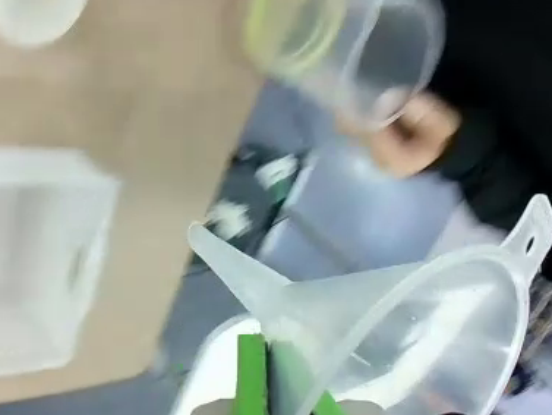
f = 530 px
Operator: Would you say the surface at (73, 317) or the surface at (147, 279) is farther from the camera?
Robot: surface at (147, 279)
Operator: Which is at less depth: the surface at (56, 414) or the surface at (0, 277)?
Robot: surface at (0, 277)
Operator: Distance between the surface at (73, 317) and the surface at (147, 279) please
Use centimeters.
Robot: 13.9
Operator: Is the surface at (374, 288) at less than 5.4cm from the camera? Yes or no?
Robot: no
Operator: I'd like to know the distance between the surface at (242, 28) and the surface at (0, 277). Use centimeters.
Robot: 34.5
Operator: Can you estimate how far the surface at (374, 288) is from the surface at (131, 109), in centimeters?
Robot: 40.1
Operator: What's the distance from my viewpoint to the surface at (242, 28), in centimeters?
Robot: 50.4
